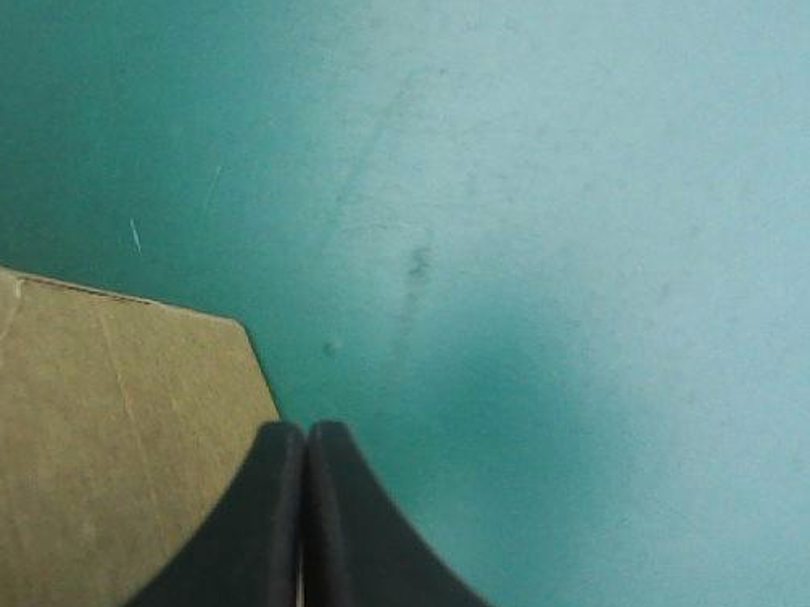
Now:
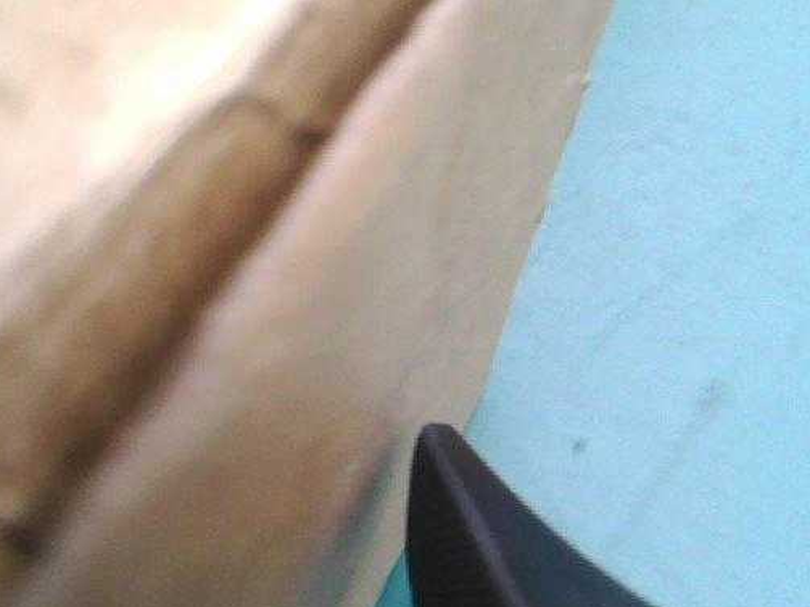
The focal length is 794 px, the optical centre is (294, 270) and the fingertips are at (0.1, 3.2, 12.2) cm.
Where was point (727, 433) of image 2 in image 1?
[439, 291]
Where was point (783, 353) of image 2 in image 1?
[467, 202]
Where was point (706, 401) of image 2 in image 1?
[415, 269]
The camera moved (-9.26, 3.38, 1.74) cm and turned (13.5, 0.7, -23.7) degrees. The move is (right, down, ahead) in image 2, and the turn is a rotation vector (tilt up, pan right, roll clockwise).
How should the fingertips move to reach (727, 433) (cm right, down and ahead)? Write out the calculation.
Same point in image 1: (439, 291)
Lens distortion: small
Without the rotation = (439, 291) rotated by (-13.5, -0.7, 23.7) degrees = (374, 535)
Shift in x = 374 - 727 = -353 px
Pixels from centre = 374 - 294 = 80 px
Depth = (focal length × move right - pixels from centre × move ahead) / shift = (794 × (-9.26) - 80 × 1.74) / (-353) = (-7352.44 - 139.2) / (-353) = -7491.64 / (-353) = 21.2 cm
Right of the camera ≈ 11.4 cm
Down from the camera ≈ 4.3 cm
Offset = (right, down, depth) - fingertips = (11.4, 4.3, 21.2) - (0.1, 3.2, 12.2) = (11.3, 1.1, 9.0) cm
Would closing now pinch that exact spot? no
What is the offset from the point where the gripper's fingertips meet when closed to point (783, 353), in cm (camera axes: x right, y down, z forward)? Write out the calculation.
Same point in image 1: (467, 202)
Lens distortion: small
Without the rotation = (467, 202) rotated by (-13.5, -0.7, 23.7) degrees = (434, 460)
Shift in x = 434 - 783 = -349 px
Pixels from centre = 434 - 294 = 140 px
Depth = (focal length × move right - pixels from centre × move ahead) / shift = (794 × (-9.26) - 140 × 1.74) / (-349) = (-7352.44 - 243.6) / (-349) = -7596.04 / (-349) = 21.8 cm
Right of the camera ≈ 13.3 cm
Down from the camera ≈ 2.3 cm
Offset = (right, down, depth) - fingertips = (13.3, 2.3, 21.8) - (0.1, 3.2, 12.2) = (13.2, -0.9, 9.6) cm
Would closing now pinch that exact spot? no
